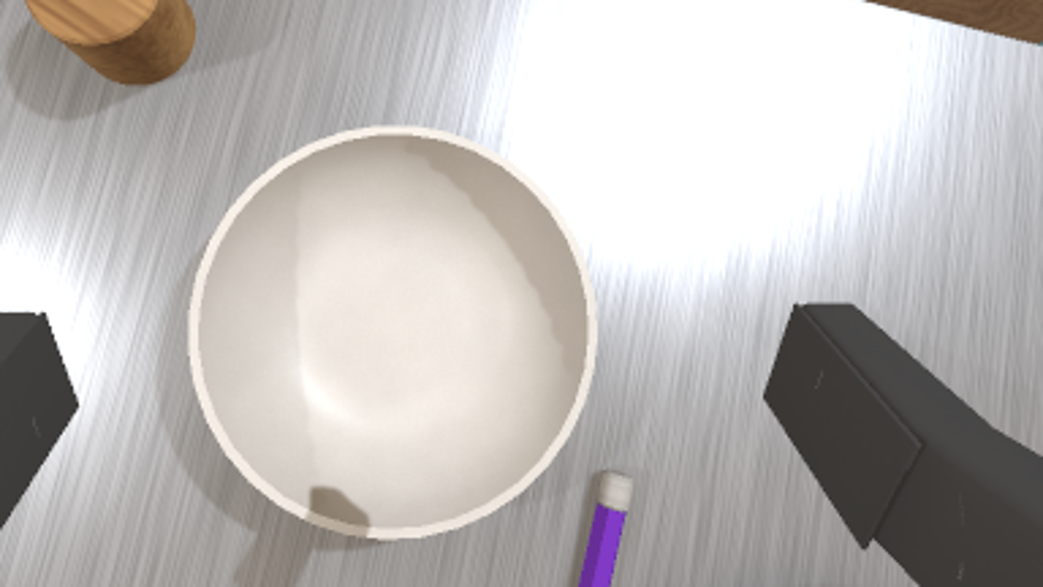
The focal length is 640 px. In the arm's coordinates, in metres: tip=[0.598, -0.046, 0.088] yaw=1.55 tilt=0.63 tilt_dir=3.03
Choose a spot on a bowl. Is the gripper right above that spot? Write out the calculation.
Bowl: at (392, 332)
Spot straight below the gripper: (398, 324)
Offset right in the picture ≈ -0.002 m
Offset up in the picture ≈ -0.003 m
Picture right, in the arm's axes = (cos(yaw), sin(yaw)) = (cos(1.55), sin(1.55)) = (0.021, 1.000)
Picture up, in the arm's axes = (-sin(yaw), cos(yaw)) = (-1.000, 0.021)
Move = offset right × picture right + offset up × picture up = -0.002 × (0.021, 1.000) + (-0.003) × (-1.000, 0.021) = (0.003, -0.002) m
New position = tip + move = (0.598, -0.046) + (0.003, -0.002) = (0.601, -0.048) m
Length of the move = √(0.003² + (-0.002)²) = 0.004 m
Lined up (within 0.02 m)? 0.004 < 0.02, so yes
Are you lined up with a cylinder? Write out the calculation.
Cylinder: at (110, 1)
Spot straight below the gripper: (398, 324)
Offset right in the picture ≈ -0.090 m
Offset up in the picture ≈ 0.100 m
Picture right, in the arm's axes = (cos(yaw), sin(yaw)) = (cos(1.55), sin(1.55)) = (0.021, 1.000)
Picture up, in the arm's axes = (-sin(yaw), cos(yaw)) = (-1.000, 0.021)
Move = offset right × picture right + offset up × picture up = -0.090 × (0.021, 1.000) + 0.100 × (-1.000, 0.021) = (-0.102, -0.088) m
New position = tip + move = (0.598, -0.046) + (-0.102, -0.088) = (0.496, -0.134) m
Length of the move = √((-0.102)² + (-0.088)²) = 0.135 m
Lined up (within 0.02 m)? 0.135 ≥ 0.02, so no
